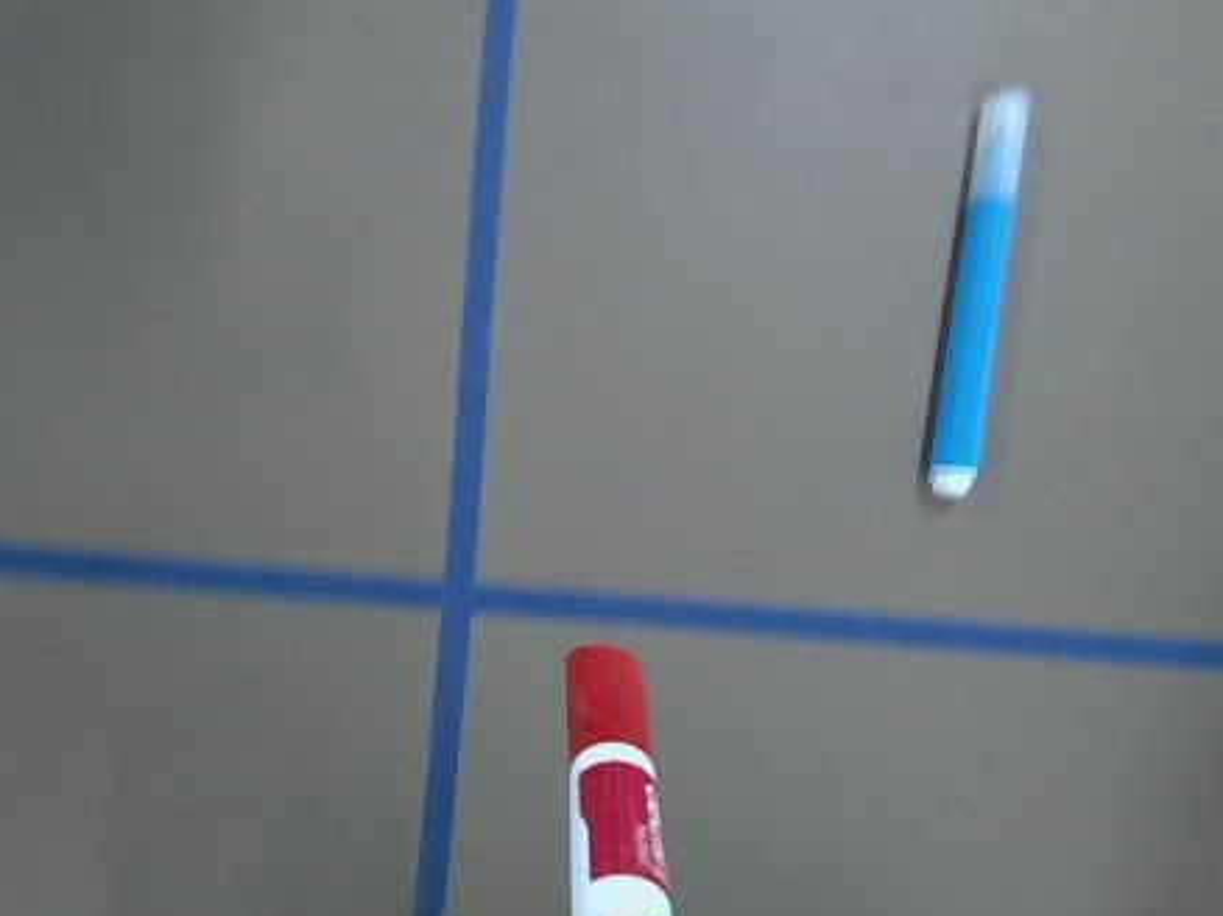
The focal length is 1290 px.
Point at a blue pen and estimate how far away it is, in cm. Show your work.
Location: (967, 367)
Endpoints: (950, 499), (1006, 90)
Span in pixels = √((1006 − 950)² + (499 − 90)²) = 413 px
True span ≈ 14.1 cm
Depth = focal length × true span / span in pixels = 1290 × 14.1 / 413 = 44.0 cm
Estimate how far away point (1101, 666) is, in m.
0.440
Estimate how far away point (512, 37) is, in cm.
43.2
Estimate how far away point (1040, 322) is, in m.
0.444
